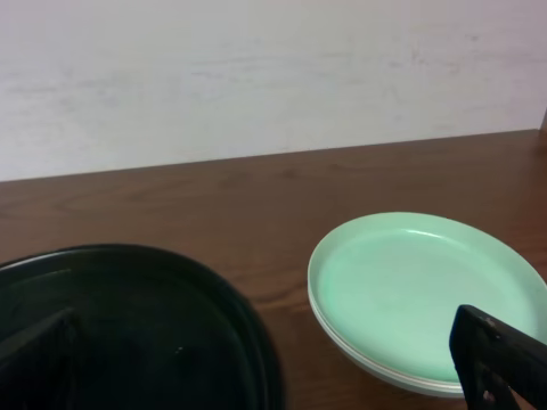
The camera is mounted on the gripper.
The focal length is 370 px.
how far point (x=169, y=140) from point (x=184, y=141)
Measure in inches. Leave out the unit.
0.9
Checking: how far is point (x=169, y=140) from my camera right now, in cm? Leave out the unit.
59.0
